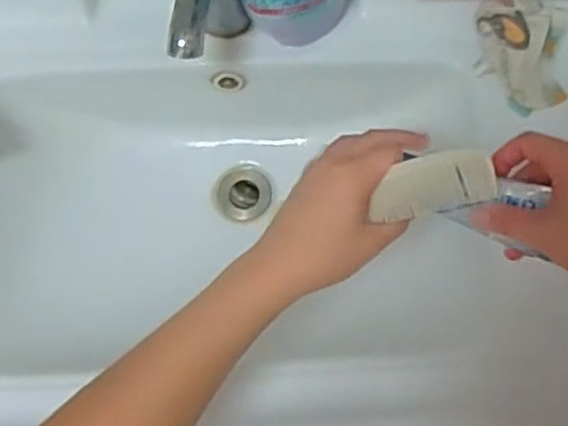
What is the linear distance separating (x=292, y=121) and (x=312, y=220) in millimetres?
358

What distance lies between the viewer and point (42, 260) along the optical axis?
71.2 centimetres

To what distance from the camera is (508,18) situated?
1.971 ft

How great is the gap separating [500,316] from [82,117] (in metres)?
0.469

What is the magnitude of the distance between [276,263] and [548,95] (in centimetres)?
36.6

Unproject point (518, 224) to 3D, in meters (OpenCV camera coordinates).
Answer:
(0.150, 0.007, 0.429)

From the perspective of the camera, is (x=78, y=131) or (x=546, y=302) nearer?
(x=546, y=302)

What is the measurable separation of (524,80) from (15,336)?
0.534 meters

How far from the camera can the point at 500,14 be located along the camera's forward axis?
60.4cm

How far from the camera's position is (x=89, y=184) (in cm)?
75.2

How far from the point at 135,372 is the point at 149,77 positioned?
1.353 feet

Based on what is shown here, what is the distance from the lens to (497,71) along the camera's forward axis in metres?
0.639

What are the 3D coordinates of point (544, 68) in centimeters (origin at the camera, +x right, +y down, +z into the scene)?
(25.5, -14.1, 63.7)

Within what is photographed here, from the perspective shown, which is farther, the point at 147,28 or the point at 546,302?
the point at 147,28

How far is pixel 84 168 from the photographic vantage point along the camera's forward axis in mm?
751

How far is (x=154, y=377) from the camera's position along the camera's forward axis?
16.77 inches

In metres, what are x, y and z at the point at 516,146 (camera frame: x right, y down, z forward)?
(0.153, -0.044, 0.436)

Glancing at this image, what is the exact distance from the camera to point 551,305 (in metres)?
0.555

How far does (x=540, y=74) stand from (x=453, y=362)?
0.935 feet

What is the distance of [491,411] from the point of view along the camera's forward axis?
568 mm
